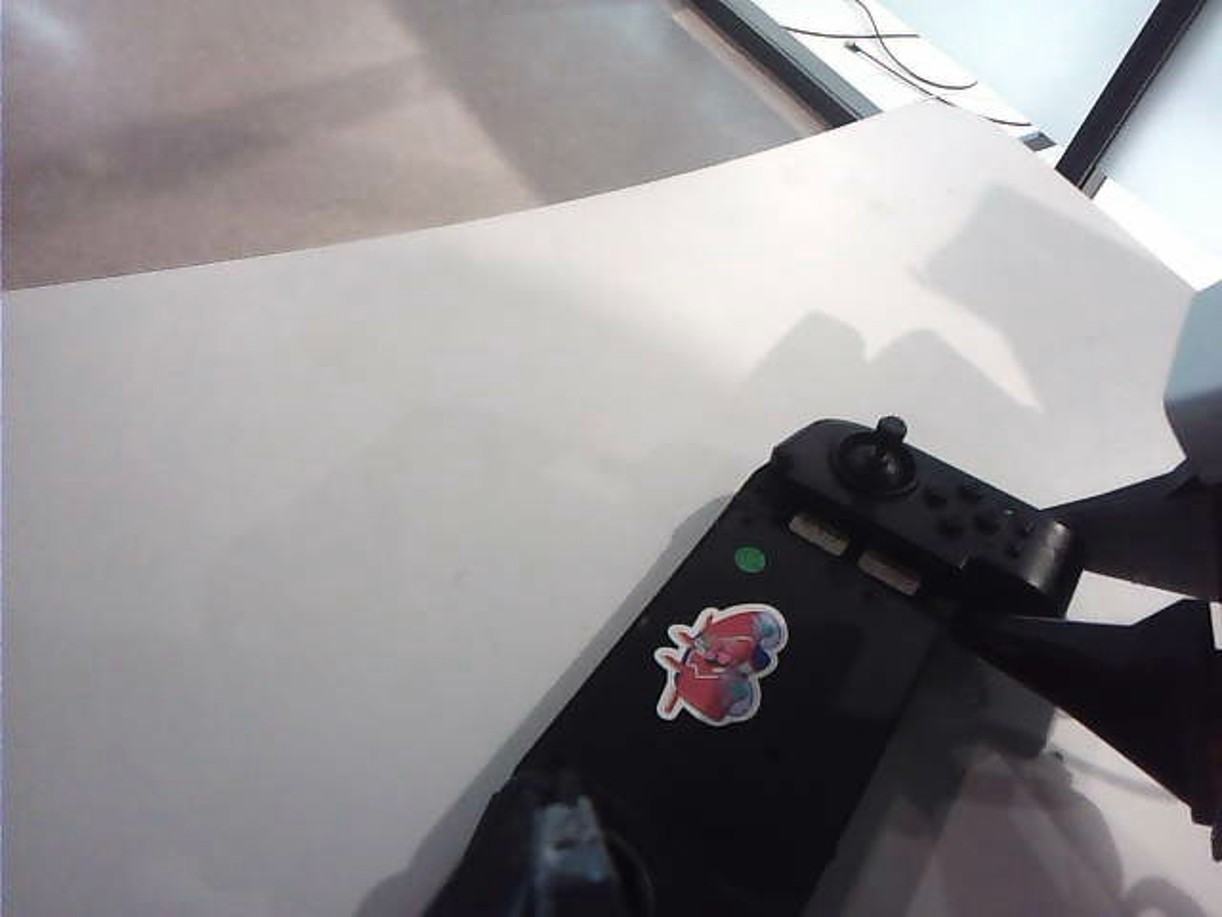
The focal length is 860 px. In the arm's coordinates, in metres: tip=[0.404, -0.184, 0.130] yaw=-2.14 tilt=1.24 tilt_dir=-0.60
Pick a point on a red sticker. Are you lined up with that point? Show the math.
Red sticker: pixel (718, 658)
Where the gripper would land, going straight down: below the image
Offset right in the image ≈ 0.051 m
Offset up in the image ≈ 0.094 m
Image right, in the arm's axes = (cos(yaw), sin(yaw)) = (cos(-2.14), sin(-2.14)) = (-0.539, -0.842)
Image up, in the arm's axes = (-sin(yaw), cos(yaw)) = (0.842, -0.539)
Move = offset right × image right + offset up × image up = 0.051 × (-0.539, -0.842) + 0.094 × (0.842, -0.539) = (0.052, -0.094) m
New position = tip + move = (0.404, -0.184) + (0.052, -0.094) = (0.456, -0.278) m
Length of the move = √(0.052² + (-0.094)²) = 0.107 m
Lined up (within 0.02 m)? 0.107 ≥ 0.02, so no
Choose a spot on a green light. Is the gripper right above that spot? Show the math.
Green light: pixel (749, 558)
Where the gripper would land, going straight down: below the image
Offset right in the image ≈ 0.063 m
Offset up in the image ≈ 0.130 m
Image right, in the arm's axes = (cos(yaw), sin(yaw)) = (cos(-2.14), sin(-2.14)) = (-0.539, -0.842)
Image up, in the arm's axes = (-sin(yaw), cos(yaw)) = (0.842, -0.539)
Move = offset right × image right + offset up × image up = 0.063 × (-0.539, -0.842) + 0.130 × (0.842, -0.539) = (0.076, -0.123) m
New position = tip + move = (0.404, -0.184) + (0.076, -0.123) = (0.480, -0.307) m
Length of the move = √(0.076² + (-0.123)²) = 0.145 m
Lined up (within 0.02 m)? 0.145 ≥ 0.02, so no
